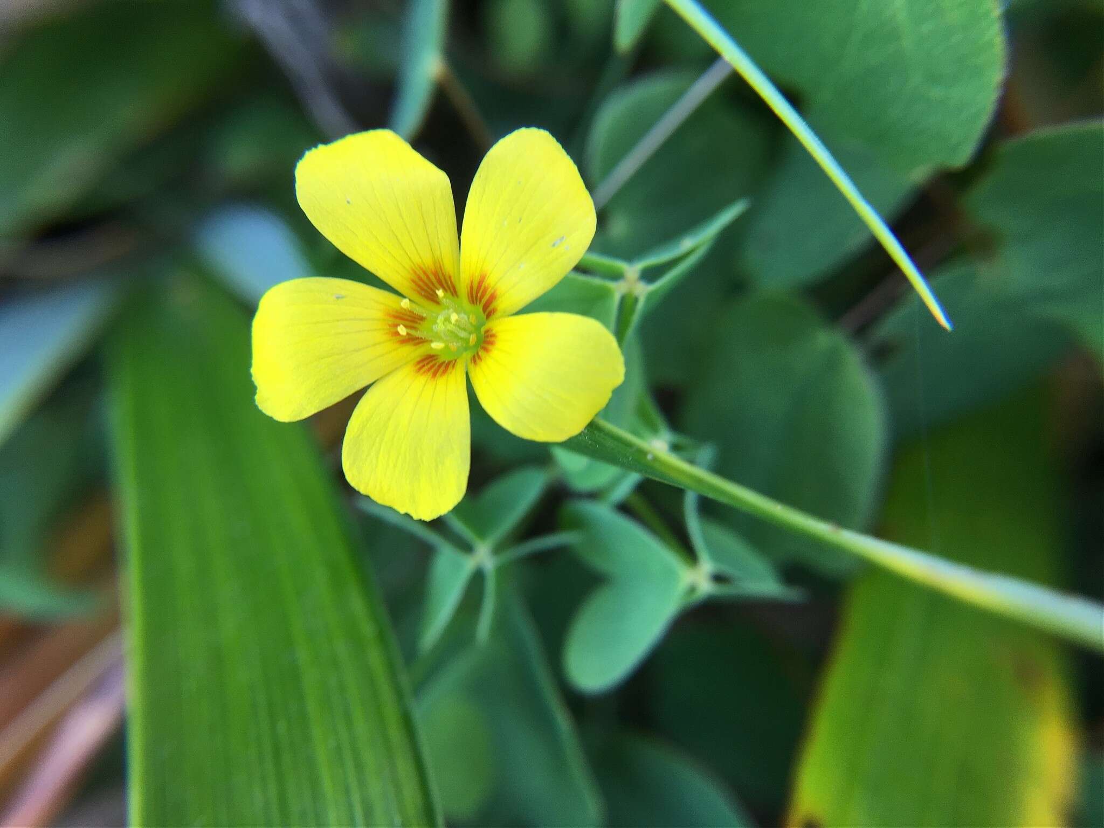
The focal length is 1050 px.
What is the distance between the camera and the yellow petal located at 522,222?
48 mm, roughly.
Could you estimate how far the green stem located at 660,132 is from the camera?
The green stem located at 660,132 sits about 65 mm away.
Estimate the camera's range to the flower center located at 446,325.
Maybe 55 mm.
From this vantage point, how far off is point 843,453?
I'd say 64 mm.
